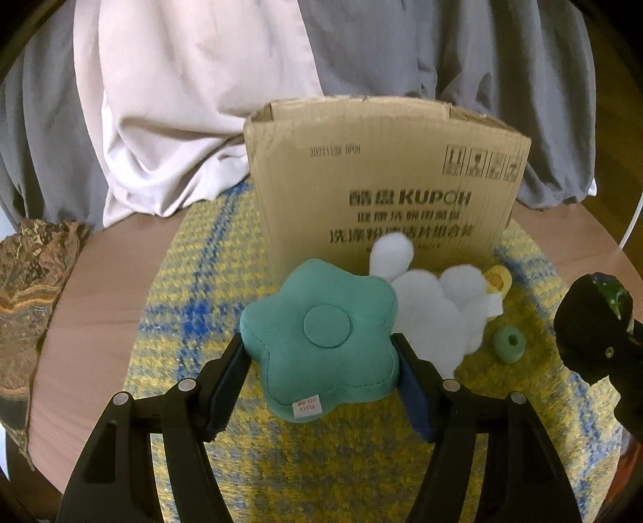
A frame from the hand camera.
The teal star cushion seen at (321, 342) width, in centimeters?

It measures about 6.8 centimeters.

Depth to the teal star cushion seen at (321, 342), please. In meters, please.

I'd say 0.099 meters.

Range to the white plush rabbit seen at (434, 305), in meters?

Depth: 0.145 meters.

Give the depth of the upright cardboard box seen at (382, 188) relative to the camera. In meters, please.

That's 0.167 meters.

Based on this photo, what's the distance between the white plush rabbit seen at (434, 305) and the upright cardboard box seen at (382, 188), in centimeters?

Somewhere around 8.8 centimeters.

